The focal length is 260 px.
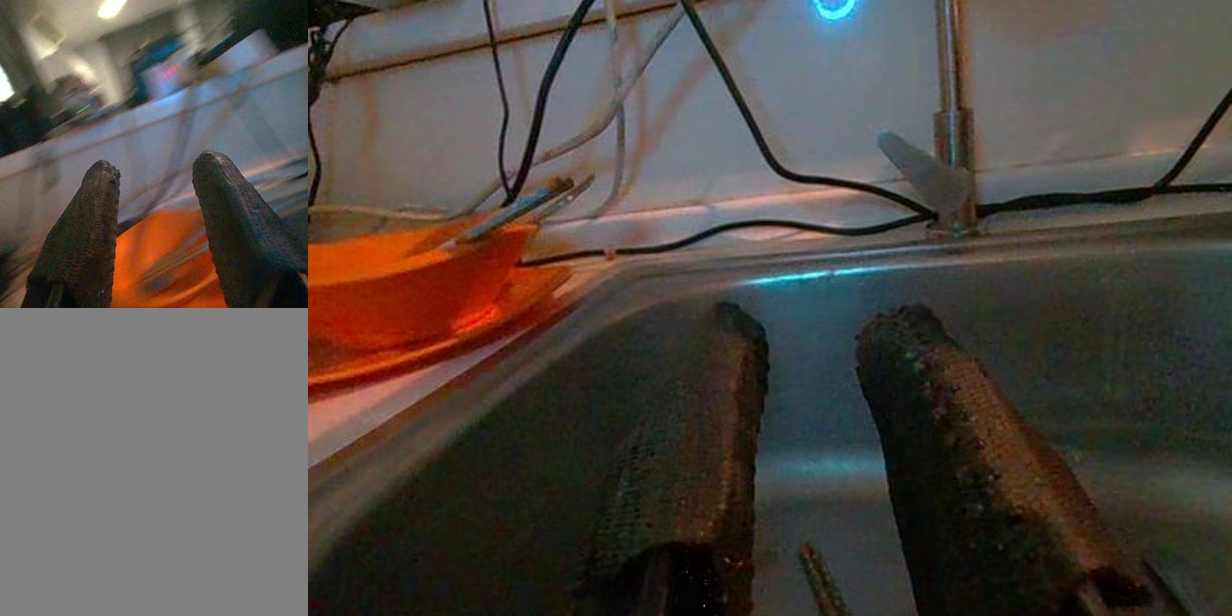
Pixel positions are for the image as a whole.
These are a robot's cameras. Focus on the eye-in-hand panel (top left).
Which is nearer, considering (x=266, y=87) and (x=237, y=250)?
(x=237, y=250)

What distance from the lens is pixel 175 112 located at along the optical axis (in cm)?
47.4

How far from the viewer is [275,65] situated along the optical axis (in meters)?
0.471

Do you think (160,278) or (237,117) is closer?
(160,278)

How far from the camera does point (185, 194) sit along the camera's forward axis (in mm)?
525

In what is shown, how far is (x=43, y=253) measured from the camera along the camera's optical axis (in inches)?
2.41

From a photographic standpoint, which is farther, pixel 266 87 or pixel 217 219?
pixel 266 87

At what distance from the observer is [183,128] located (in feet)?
1.615

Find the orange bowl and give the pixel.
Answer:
[167,256]

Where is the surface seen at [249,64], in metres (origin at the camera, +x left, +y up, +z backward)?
(-0.159, 0.149, -0.443)

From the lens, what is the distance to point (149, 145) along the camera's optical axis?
19.30 inches

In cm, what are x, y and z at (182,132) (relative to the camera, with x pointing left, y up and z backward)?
(-5.2, 3.9, -49.4)

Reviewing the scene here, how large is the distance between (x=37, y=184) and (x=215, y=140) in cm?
35.7

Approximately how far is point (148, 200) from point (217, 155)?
16.45 inches

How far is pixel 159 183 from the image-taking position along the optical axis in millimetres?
506

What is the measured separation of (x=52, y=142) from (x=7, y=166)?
0.097m

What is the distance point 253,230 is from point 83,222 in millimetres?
42

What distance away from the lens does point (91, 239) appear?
0.206 ft
